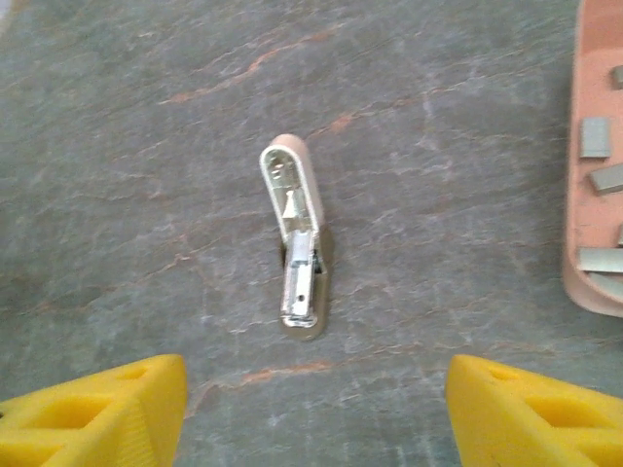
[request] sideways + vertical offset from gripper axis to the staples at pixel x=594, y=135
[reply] right: 153 millimeters, then up: 29 millimeters
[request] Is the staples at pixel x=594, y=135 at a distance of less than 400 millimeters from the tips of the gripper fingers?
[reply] yes
